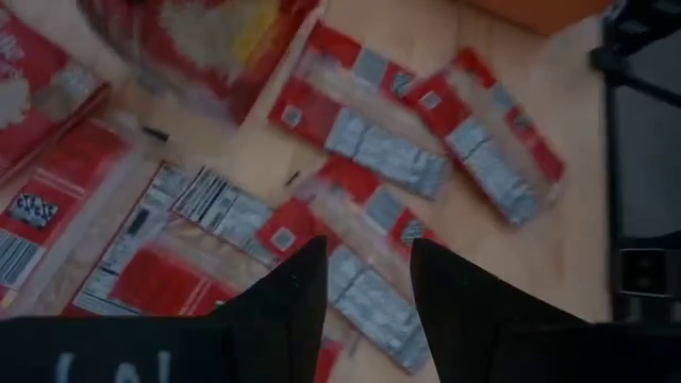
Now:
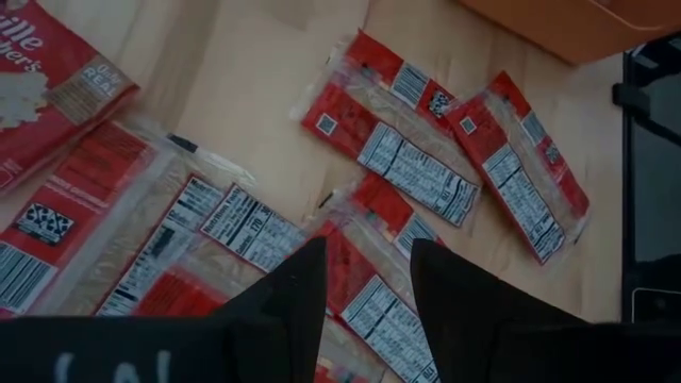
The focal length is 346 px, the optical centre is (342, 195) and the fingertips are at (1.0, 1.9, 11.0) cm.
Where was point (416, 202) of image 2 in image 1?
[386, 180]
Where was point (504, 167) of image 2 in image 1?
[471, 138]
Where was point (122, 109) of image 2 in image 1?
[99, 106]
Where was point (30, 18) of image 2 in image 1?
[12, 32]
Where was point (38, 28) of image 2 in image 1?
[19, 40]
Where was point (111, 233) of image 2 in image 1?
[92, 216]
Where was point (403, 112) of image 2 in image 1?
[366, 95]
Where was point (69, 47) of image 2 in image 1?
[48, 54]
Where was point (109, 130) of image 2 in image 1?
[88, 126]
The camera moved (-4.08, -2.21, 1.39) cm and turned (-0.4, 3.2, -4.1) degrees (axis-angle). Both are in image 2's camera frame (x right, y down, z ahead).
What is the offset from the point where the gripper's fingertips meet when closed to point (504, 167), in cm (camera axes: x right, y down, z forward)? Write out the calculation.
Match in image 1: (471, 138)
Lens distortion: small
Corrected for the turn = (471, 138) rotated by (0.4, -3.2, 4.1) degrees = (453, 145)
Disparity in x = 453 − 504 = -51 px
Pixels from centre = 453 − 342 = 111 px
Depth = (focal length × move right − pixels from centre × move ahead) / disparity = (346 × (-4.08) − 111 × 1.39) / (-51) = (-1411.68 − 154.29) / (-51) = -1565.97 / (-51) = 30.7 cm
Right of the camera = (x − centre x) × depth / focal length = (504 − 342) × 30.7 / 346 = 14.4 cm
Down from the camera = (y − centre y) × depth / focal length = (167 − 195) × 30.7 / 346 = -2.5 cm
From the fingertips = (right, down, depth) − fingertips = (14.4, -2.5, 30.7) − (1.0, 1.9, 11.0) = (13.4, -4.4, 19.7) cm
Between the fingers? no
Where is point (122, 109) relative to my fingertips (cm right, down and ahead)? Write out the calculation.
Match in image 1: (99, 106)
Lens distortion: small
Corrected for the turn = (99, 106) rotated by (0.4, -3.2, 4.1) degrees = (76, 81)
Disparity in x = 76 − 122 = -46 px
Pixels from centre = 76 − 342 = -266 px
Depth = (focal length × move right − pixels from centre × move ahead) / disparity = (346 × (-4.08) − (-266) × 1.39) / (-46) = (-1411.68 − (-369.74)) / (-46) = -1041.94 / (-46) = 22.7 cm
Right of the camera ≈ -14.7 cm
Down from the camera ≈ -5.7 cm
From the fingertips = (right, down, depth) − fingertips = (-14.7, -5.7, 22.7) − (1.0, 1.9, 11.0) = (-15.7, -7.6, 11.7) cm
Between the fingers? no
